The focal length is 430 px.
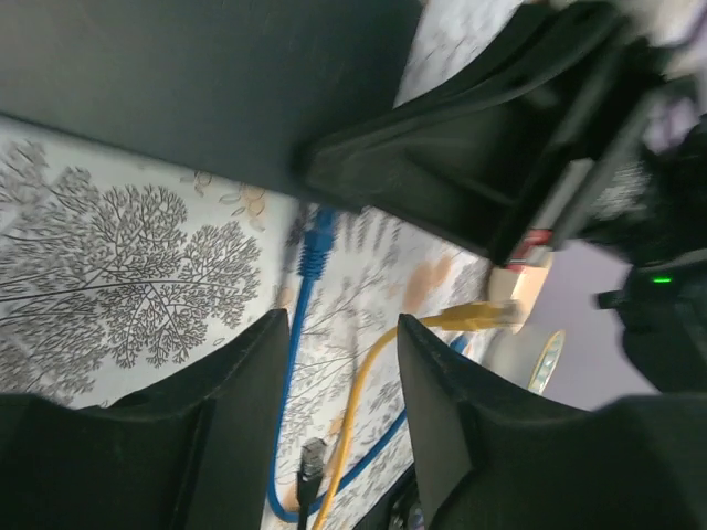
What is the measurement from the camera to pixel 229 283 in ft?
0.599

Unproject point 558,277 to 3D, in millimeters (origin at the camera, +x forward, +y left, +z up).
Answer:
(656, -325, -13)

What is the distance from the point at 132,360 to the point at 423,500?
0.383 ft

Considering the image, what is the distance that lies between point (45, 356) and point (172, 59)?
3.80 inches

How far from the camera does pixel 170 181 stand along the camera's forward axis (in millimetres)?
147

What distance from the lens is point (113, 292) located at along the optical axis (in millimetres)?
143

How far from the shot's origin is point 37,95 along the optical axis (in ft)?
0.286

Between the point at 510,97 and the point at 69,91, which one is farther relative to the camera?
the point at 510,97

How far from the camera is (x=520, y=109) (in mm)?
163

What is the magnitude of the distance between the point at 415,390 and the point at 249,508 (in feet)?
0.139

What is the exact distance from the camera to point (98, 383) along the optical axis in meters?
0.149

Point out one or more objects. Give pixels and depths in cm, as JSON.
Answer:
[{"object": "blue plug", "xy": [317, 246], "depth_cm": 19.6}, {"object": "yellow plug", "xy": [486, 317], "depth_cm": 21.3}]

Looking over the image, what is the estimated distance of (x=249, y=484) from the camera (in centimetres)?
8.5

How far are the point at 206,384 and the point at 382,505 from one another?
0.431 m

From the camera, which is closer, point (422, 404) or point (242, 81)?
point (422, 404)

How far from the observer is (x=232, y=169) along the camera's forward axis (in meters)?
0.134

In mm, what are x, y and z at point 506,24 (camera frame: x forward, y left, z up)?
(180, -68, 103)

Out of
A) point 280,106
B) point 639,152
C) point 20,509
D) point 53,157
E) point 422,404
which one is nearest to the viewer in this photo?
point 20,509
